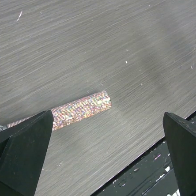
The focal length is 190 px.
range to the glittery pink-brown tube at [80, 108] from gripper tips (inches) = 8.0
